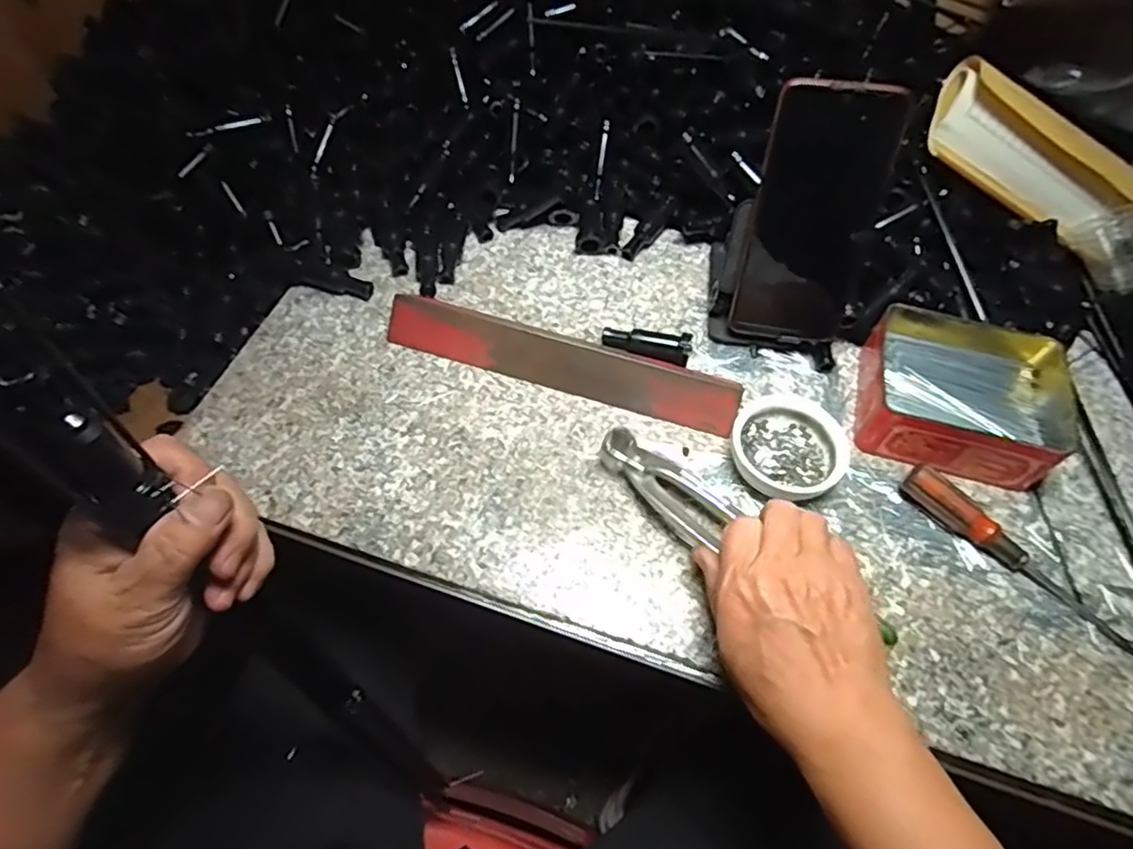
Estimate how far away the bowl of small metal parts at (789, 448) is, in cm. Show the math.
Edges: (730, 448), (849, 448)
Actual span ≈ 7.9 cm
Span in the image = 849 - 730 = 119 px
Focal length ≈ 650 px
Depth = focal length × actual span / span in the image = 650 × 7.9 / 119 = 43.2 cm
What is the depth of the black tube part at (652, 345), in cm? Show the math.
Edges: (601, 342), (692, 350)
Actual span ≈ 6.7 cm
Span in the image = √((692 - 601)² + (350 - 342)²) = 91 px
Depth = focal length × actual span / span in the image = 650 × 6.7 / 91 = 47.9 cm
